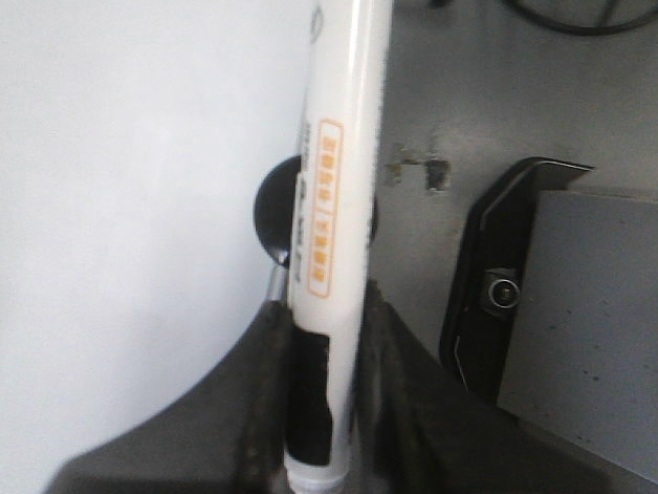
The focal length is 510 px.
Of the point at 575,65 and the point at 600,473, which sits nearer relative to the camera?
the point at 600,473

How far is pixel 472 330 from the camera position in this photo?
0.944 meters

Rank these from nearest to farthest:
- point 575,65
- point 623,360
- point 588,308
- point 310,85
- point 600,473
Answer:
point 600,473, point 310,85, point 623,360, point 588,308, point 575,65

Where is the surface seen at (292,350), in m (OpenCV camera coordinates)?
(-0.008, 0.022, 0.108)

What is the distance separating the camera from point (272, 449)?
90 millimetres

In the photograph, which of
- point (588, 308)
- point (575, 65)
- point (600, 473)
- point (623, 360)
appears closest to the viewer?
point (600, 473)

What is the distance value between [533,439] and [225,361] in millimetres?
51

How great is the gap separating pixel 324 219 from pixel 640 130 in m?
1.117

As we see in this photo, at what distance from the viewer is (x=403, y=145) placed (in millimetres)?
1056

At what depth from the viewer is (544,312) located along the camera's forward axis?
30.85 inches

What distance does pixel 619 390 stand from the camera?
0.605 metres

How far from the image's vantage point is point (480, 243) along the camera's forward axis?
95.2cm

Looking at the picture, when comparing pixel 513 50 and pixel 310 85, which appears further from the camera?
pixel 513 50

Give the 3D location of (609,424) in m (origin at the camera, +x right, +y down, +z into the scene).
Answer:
(0.324, 0.204, 0.611)

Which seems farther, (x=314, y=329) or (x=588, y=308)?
(x=588, y=308)

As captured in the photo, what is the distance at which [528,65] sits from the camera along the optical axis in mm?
1032

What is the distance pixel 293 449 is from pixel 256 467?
47 millimetres

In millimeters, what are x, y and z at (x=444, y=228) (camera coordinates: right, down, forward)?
(236, -39, 1047)

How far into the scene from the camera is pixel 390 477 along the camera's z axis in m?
0.080

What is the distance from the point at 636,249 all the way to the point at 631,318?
8.4 centimetres

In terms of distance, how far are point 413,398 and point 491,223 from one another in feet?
2.995

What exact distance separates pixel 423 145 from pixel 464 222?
0.589 ft

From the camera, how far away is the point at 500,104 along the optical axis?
3.400ft
